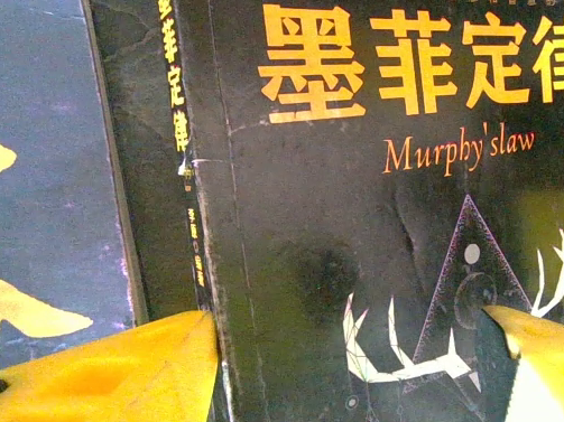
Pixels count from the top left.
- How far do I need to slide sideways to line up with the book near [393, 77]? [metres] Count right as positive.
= 0.01
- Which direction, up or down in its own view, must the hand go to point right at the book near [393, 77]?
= up
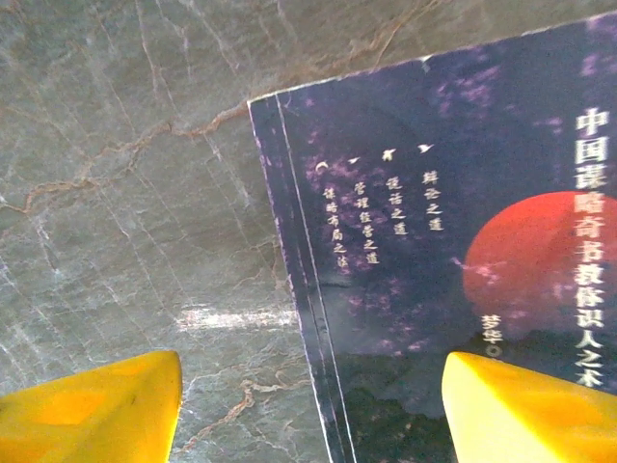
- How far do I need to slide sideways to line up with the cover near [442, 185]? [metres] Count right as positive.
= 0.03
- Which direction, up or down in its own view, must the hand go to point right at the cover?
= up
